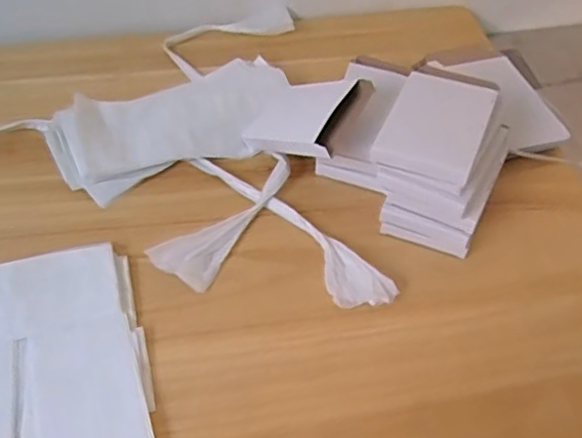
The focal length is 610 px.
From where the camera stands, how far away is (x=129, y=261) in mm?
583

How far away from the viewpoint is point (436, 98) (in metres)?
0.59

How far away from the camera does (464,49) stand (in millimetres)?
834

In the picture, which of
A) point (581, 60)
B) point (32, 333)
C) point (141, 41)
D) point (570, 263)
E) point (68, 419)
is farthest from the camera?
point (581, 60)

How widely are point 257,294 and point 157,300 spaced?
9.3 centimetres

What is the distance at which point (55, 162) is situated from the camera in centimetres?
66.6

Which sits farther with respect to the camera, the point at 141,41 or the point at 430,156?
the point at 141,41

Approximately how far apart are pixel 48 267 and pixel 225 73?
0.31 meters

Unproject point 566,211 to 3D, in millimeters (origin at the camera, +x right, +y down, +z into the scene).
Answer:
(291, -8, 653)

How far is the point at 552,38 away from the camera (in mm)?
942

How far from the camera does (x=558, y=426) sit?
19.11 inches

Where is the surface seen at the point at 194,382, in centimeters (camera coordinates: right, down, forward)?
(-8.1, 13.7, 50.6)

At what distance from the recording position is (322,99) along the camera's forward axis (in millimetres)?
688

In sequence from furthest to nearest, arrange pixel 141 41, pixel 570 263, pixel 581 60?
pixel 581 60, pixel 141 41, pixel 570 263

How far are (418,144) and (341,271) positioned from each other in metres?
0.14

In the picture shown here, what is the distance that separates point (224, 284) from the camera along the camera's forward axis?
0.57 meters

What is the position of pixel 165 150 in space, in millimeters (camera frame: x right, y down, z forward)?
(-138, -76, 670)

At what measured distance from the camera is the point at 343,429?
19.08 inches

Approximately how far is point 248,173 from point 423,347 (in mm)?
264

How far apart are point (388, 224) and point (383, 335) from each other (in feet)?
0.40

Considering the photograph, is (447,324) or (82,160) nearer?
(447,324)

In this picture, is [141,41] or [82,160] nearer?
[82,160]

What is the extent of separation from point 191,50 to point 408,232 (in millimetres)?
422
